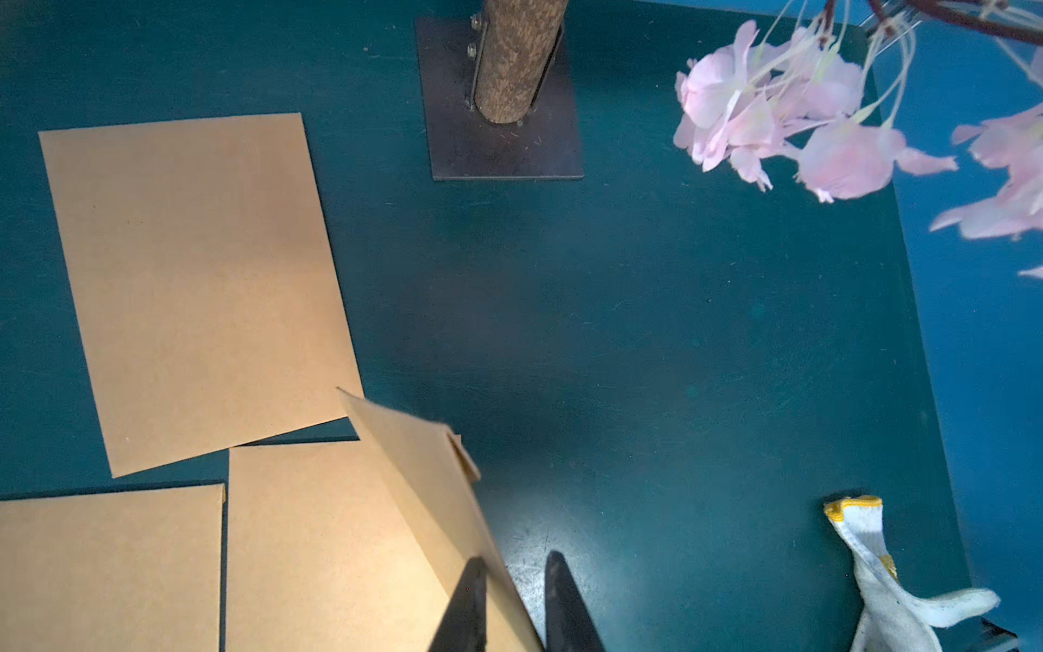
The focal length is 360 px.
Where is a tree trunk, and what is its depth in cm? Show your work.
Position in the image: (516, 56)
Opposite edges: (477, 49), (548, 65)
Span in the image = sqrt((548 - 477)^2 + (65 - 49)^2) = 73 px
Physical span ≈ 5.4 cm
Depth = focal length * physical span / span in the image = 360 * 5.4 / 73 = 26.6 cm
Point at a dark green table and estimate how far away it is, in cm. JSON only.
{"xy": [676, 337], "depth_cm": 36.0}
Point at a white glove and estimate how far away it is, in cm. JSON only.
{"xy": [881, 576], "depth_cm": 34.8}
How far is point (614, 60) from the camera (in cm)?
36.9
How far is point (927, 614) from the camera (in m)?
0.33
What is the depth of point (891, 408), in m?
0.42
